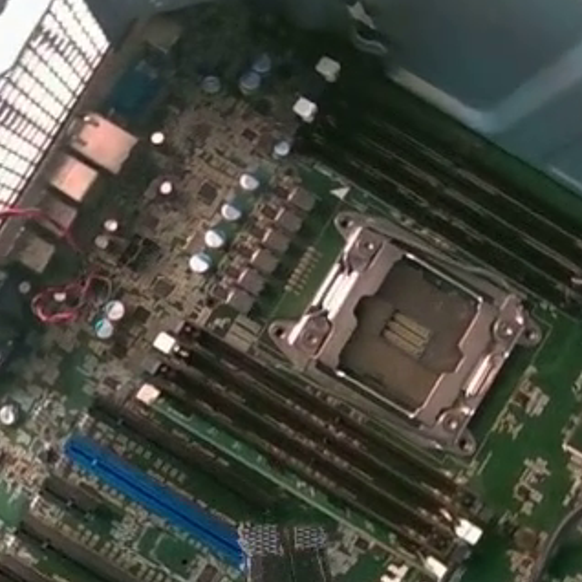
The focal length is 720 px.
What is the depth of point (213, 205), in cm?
31.8
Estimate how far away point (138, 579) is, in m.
0.313
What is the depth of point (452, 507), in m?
0.307
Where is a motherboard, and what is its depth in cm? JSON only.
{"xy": [328, 317], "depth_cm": 30.8}
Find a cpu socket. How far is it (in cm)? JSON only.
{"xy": [405, 323], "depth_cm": 31.4}
